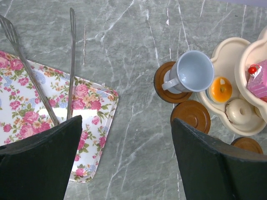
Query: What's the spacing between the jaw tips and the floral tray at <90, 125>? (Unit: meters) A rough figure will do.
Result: 0.24 meters.
